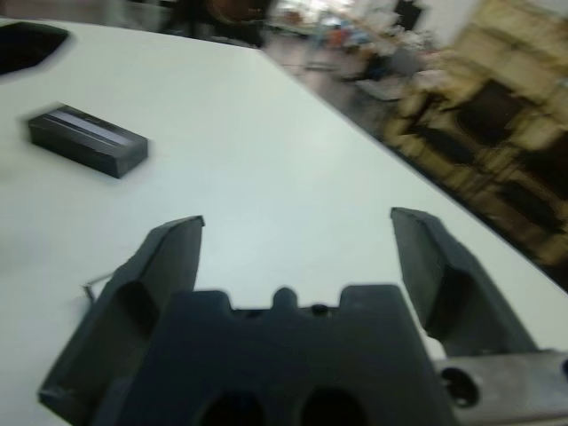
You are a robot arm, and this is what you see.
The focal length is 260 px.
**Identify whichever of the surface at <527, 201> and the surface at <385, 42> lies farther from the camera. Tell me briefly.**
The surface at <385, 42> is the more distant one.

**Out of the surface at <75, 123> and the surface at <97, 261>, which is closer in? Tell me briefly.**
The surface at <97, 261>, it seems.

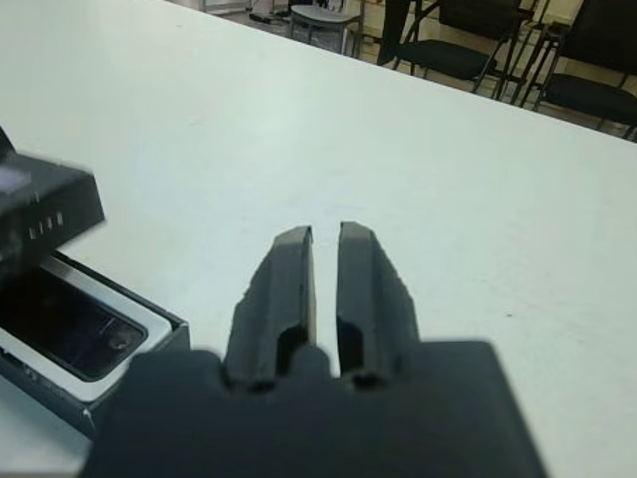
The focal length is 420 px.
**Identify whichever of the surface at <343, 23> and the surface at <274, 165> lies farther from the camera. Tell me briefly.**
The surface at <343, 23> is the more distant one.

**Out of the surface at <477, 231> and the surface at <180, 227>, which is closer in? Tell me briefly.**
The surface at <180, 227>, it seems.

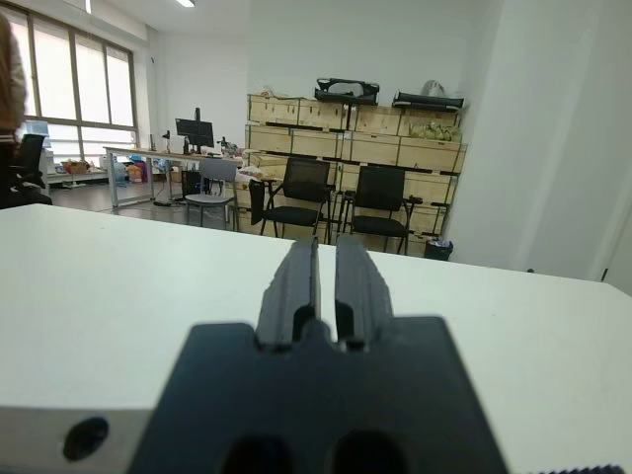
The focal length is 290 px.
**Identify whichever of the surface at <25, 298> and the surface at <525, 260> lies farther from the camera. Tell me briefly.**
The surface at <525, 260> is the more distant one.

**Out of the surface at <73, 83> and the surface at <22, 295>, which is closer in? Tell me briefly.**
The surface at <22, 295>, it seems.

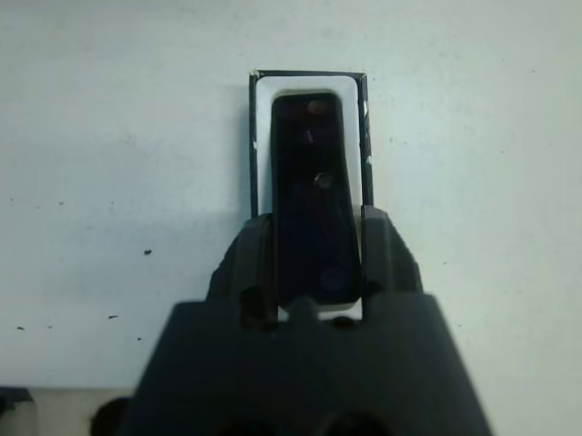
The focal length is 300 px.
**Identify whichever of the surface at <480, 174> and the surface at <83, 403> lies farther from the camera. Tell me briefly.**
The surface at <480, 174> is the more distant one.

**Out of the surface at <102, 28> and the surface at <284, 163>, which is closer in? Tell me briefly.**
The surface at <284, 163>, it seems.

